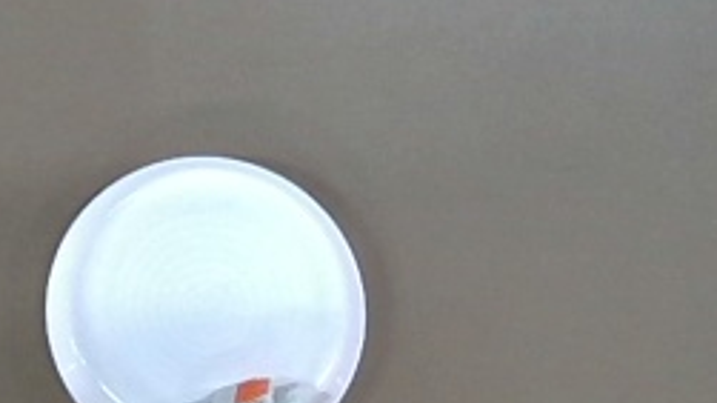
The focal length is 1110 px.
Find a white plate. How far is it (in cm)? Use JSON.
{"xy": [192, 261], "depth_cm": 64.6}
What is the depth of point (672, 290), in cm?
63.9
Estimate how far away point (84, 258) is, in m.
0.643
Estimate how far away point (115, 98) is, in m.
0.643
